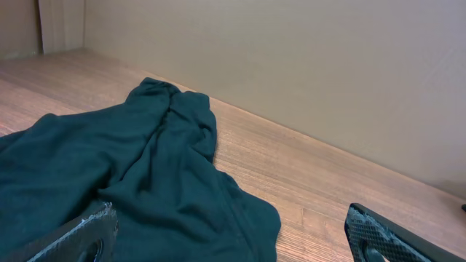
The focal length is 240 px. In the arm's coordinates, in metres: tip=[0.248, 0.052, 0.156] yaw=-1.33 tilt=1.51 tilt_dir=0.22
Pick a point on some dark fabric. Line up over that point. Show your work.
Dark fabric: at (124, 155)
Where the gripper would land: below the image
Gap right in the image ~ -0.102 m
Gap up in the image ~ 0.186 m
Image right, in the arm's axes = (cos(yaw), sin(yaw)) = (cos(-1.33), sin(-1.33)) = (0.238, -0.971)
Image up, in the arm's axes = (-sin(yaw), cos(yaw)) = (0.971, 0.238)
Move = gap right * image right + gap up * image up = -0.102 * (0.238, -0.971) + 0.186 * (0.971, 0.238) = (0.156, 0.143) m
Target = tip + move = (0.248, 0.052) + (0.156, 0.143) = (0.404, 0.195) m
Length of the move = sqrt(0.156**2 + 0.143**2) = 0.212 m
Lined up to begin with (within 0.02 m)? 0.212 >= 0.02, so no
